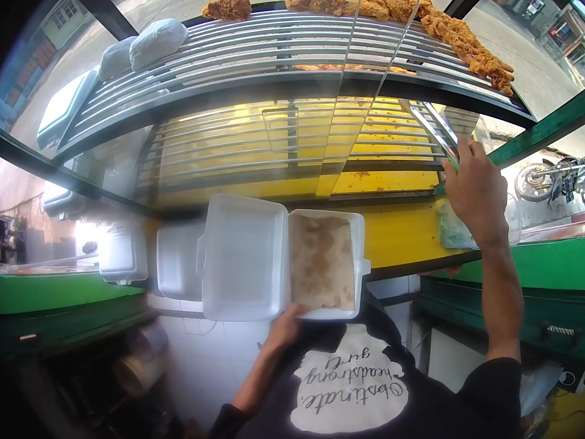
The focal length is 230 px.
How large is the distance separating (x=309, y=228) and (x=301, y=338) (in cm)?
19.3

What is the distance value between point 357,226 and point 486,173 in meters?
0.23

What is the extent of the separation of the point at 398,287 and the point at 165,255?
49.48 inches

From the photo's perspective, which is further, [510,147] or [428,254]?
[428,254]

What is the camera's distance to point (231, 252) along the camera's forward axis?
0.34 metres

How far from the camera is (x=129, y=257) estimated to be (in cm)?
41.2

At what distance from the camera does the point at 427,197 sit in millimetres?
464

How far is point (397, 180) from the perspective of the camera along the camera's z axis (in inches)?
17.78

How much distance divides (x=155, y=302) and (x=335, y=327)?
128.3 centimetres

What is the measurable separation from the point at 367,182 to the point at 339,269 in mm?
195

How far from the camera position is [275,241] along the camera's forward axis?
1.218 ft

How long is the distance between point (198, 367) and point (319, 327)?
4.766ft

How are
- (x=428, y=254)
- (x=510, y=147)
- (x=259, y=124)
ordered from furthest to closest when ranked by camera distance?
(x=428, y=254)
(x=259, y=124)
(x=510, y=147)

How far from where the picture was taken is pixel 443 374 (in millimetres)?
773

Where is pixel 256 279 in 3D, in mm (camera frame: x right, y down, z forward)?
(-61, 98, 359)

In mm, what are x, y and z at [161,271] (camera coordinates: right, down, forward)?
(-284, 110, 415)

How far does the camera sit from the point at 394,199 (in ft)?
1.50

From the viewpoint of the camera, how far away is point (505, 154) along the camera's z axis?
0.681 ft

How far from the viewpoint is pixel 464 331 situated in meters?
0.70

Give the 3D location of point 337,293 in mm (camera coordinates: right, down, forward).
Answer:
(78, 133, 381)

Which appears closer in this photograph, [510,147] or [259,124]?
[510,147]

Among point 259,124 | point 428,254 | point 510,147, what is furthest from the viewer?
point 428,254
